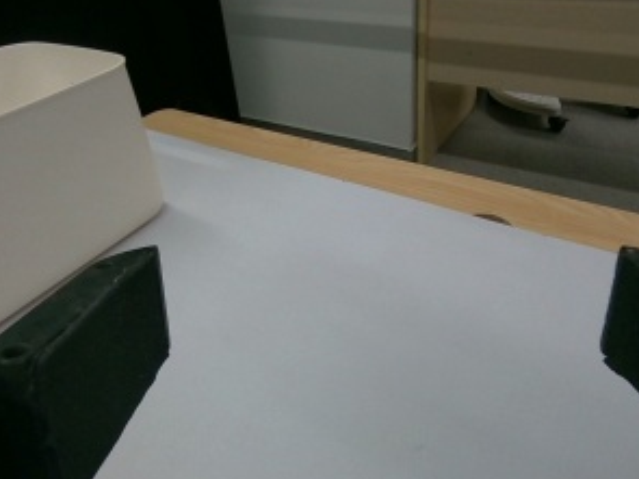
**Question:** How much farther than the spot at pixel column 37, row 261 is the spot at pixel column 581, row 131 from the camera? (Unit: millimeters) No need to be exact. Answer in a sentence.
**Answer:** Behind the spot at pixel column 37, row 261, at a greater camera distance, sits the spot at pixel column 581, row 131, by 1414 millimetres.

**Question:** How much farther than the spot at pixel column 256, row 434 is the spot at pixel column 471, row 131 from the camera? (Unit: millimeters) No need to be exact. Answer in a sentence.
**Answer:** Behind the spot at pixel column 256, row 434, at a greater camera distance, sits the spot at pixel column 471, row 131, by 1599 millimetres.

**Question:** How much farther than the spot at pixel column 96, row 399 is the spot at pixel column 74, row 198 from the camera? (Unit: millimeters) No need to be exact. Answer in a sentence.
**Answer:** Behind the spot at pixel column 96, row 399, at a greater camera distance, sits the spot at pixel column 74, row 198, by 311 millimetres.

**Question:** Tell me the distance between the camera and the spot at pixel column 124, row 1. (Unit: millimeters) No need to be exact. Answer in a sentence.
**Answer:** The range from the camera to the spot at pixel column 124, row 1 is 1231 millimetres.

**Question:** Give me the direct distance from the spot at pixel column 471, row 131 to the spot at pixel column 581, row 131. (Unit: millimeters) No need to be exact. Answer in a sentence.
**Answer:** A string stretched from the spot at pixel column 471, row 131 to the spot at pixel column 581, row 131 would measure 423 millimetres.

